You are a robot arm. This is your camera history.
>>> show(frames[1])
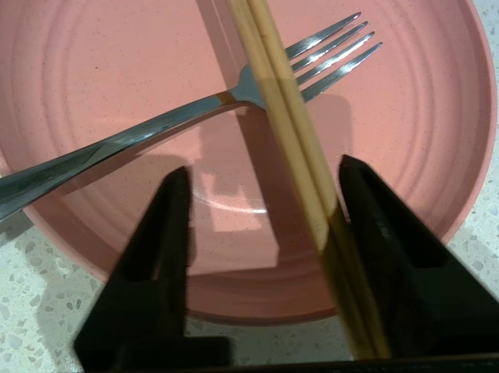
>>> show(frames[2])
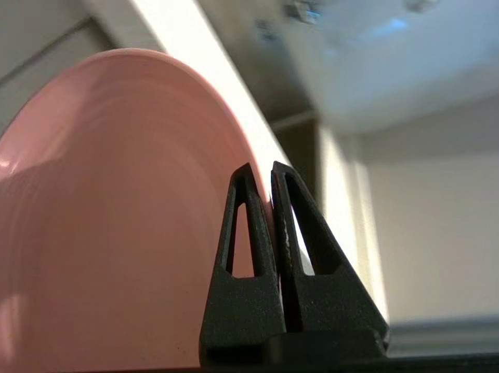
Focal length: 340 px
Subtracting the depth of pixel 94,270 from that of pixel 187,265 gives -3.3 centimeters.
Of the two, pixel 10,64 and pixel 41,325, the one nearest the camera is pixel 41,325.
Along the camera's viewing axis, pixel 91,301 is 19.1 centimeters out.
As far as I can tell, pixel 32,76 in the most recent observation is 37.2 centimeters from the camera.
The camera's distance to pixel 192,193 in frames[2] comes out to 16.1 centimeters.
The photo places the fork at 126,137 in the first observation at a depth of 11.8 centimeters.
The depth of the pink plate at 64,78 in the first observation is 13.1 centimeters.
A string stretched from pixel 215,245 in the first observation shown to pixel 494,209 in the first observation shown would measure 13.3 centimeters.
